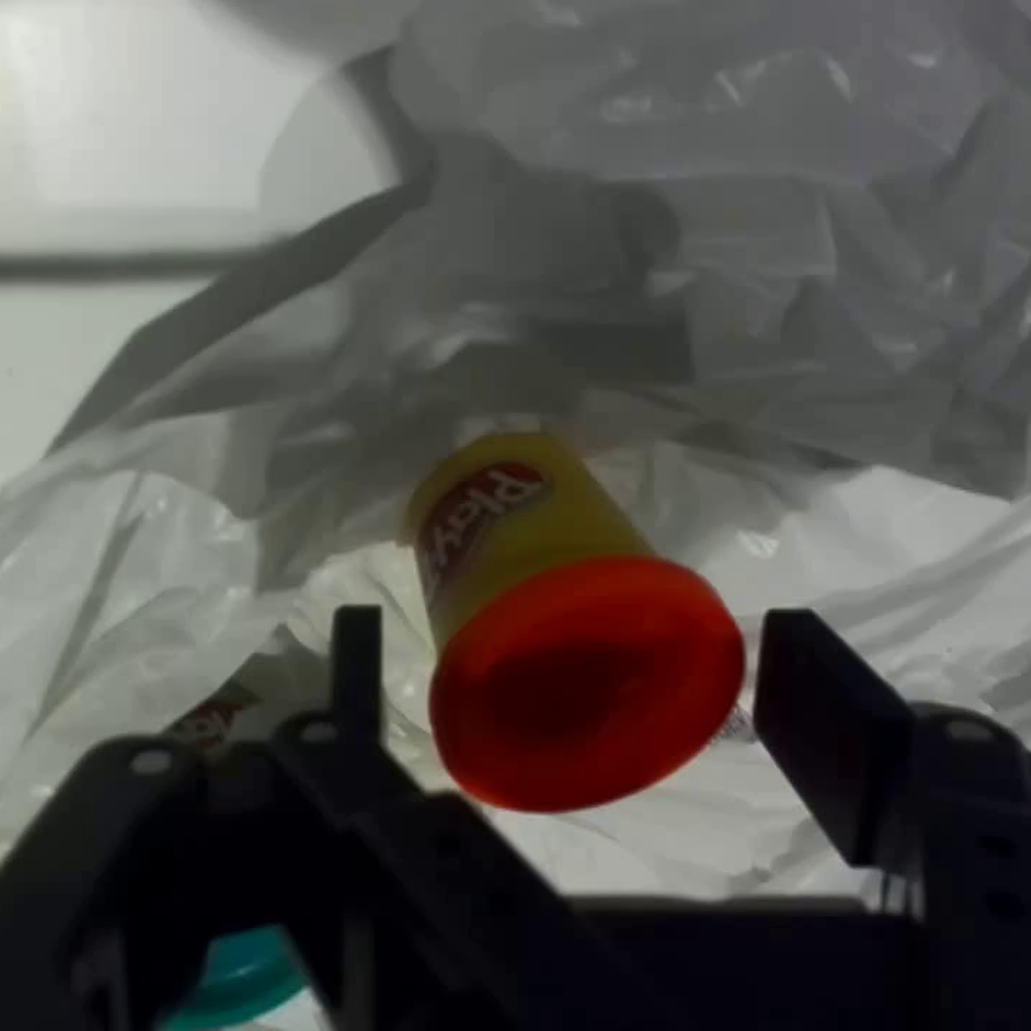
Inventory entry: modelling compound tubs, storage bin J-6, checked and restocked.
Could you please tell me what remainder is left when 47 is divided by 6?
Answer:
Dividing 47 by 6 leaves a remainder of 5.
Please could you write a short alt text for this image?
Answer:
A robotic gripper reaches for a tub of modelling compound on crumpled plastic.
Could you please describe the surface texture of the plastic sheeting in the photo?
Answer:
Crinkled and shiny
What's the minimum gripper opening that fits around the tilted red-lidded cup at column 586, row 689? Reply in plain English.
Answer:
Somewhere near 1.8 inches.
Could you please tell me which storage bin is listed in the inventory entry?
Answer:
Bin J-6
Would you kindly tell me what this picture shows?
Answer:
A black gripper is positioned around a yellow Play-Doh tub with a red lid, which lies on crumpled translucent plastic, with another tub partly hidden behind the gripper.
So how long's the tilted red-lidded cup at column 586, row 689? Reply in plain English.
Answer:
2.6 inches or so.
